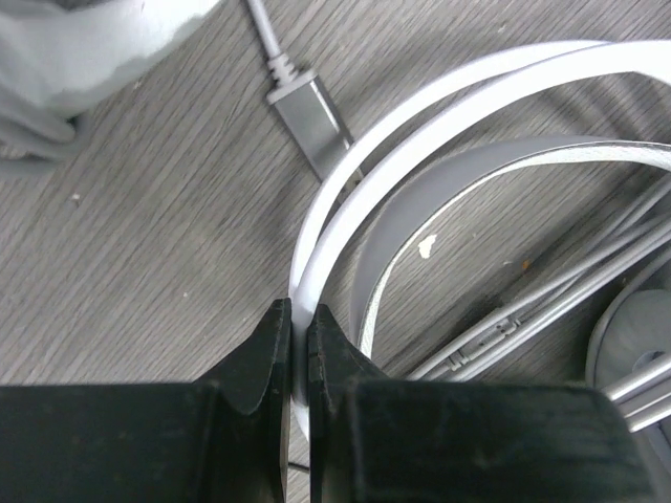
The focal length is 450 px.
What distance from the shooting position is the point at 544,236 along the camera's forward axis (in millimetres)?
193

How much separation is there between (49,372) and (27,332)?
2.1 centimetres

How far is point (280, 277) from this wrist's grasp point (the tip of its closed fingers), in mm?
33

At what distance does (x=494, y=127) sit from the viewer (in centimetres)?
16.7

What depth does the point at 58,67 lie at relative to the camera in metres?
0.076

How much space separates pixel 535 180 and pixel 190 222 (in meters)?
0.132

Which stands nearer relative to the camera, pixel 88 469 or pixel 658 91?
pixel 88 469

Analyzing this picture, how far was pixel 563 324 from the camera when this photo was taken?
0.218m

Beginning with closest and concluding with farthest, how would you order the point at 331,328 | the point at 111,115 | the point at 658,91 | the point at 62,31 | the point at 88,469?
the point at 88,469 → the point at 62,31 → the point at 331,328 → the point at 111,115 → the point at 658,91

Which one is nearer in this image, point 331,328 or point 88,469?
point 88,469

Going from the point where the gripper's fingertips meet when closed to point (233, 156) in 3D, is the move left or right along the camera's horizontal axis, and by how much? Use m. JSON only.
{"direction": "left", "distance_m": 0.023}

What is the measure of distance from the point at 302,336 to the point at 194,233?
0.214 ft

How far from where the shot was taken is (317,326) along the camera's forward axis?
11.7 centimetres

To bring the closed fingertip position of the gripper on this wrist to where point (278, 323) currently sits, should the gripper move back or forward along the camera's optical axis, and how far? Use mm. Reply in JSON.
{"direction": "back", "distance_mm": 30}

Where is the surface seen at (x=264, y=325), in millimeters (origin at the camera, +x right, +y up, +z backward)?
(-18, -19, -116)

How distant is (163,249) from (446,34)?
0.123m

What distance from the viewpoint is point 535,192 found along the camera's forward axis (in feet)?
0.599

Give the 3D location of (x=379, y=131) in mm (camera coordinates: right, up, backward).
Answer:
(12, 34, -130)

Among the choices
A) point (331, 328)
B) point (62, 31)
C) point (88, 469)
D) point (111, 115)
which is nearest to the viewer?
point (88, 469)

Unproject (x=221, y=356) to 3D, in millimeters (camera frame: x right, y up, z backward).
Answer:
(-49, -45, -191)

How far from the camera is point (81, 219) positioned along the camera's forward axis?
154 millimetres

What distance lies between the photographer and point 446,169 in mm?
150

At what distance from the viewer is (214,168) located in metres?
0.155

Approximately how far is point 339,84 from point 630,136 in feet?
0.378

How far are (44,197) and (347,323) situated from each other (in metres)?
0.124

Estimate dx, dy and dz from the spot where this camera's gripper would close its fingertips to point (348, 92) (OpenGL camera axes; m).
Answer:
(0.017, 0.072, -0.003)
